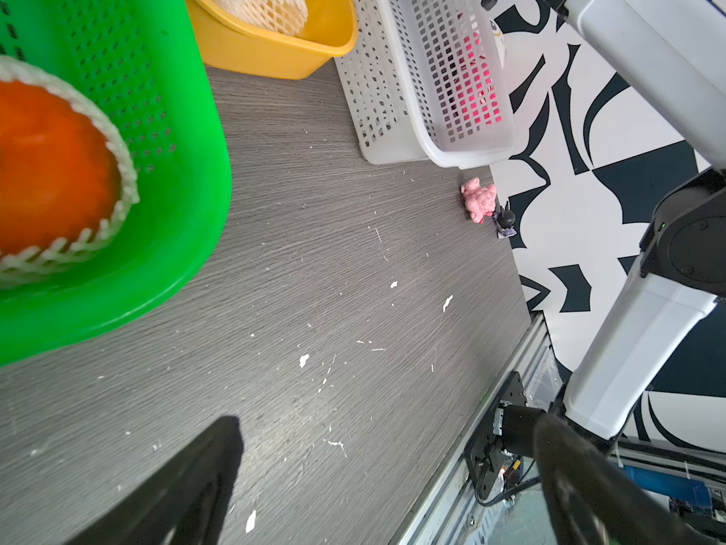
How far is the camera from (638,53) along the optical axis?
21.5 centimetres

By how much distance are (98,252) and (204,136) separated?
6.7 cm

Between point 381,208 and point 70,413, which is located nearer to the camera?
point 70,413

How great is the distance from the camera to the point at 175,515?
0.07 m

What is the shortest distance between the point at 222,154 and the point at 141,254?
0.05 m

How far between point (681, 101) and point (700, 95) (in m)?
0.01

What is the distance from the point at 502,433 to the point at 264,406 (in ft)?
1.21

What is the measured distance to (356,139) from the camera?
350mm

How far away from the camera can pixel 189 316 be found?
21.3 cm

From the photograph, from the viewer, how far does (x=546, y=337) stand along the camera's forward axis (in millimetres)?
683

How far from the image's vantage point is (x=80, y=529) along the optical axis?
0.17 meters

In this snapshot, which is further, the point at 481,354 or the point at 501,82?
the point at 481,354

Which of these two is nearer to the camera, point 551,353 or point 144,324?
point 144,324

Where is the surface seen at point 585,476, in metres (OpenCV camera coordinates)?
(0.052, 0.045, 0.070)

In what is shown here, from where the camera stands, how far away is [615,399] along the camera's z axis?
0.33m

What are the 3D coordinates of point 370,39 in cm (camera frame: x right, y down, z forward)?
(0.8, -20.7, 28.2)

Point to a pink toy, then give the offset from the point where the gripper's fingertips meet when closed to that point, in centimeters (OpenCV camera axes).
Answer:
(479, 199), offset (18.6, -16.0, 38.7)

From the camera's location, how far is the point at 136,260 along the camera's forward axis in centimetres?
12.4
